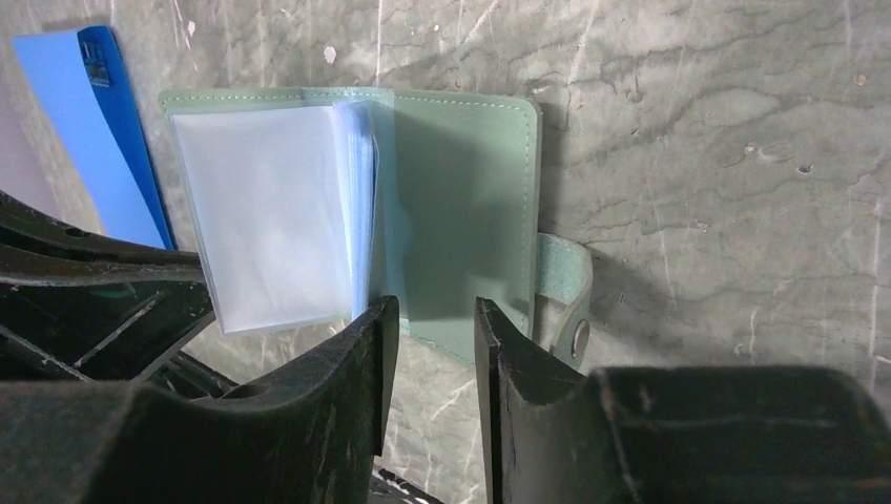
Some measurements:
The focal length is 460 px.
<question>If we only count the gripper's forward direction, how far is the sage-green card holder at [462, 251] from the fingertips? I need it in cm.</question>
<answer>2.1</answer>
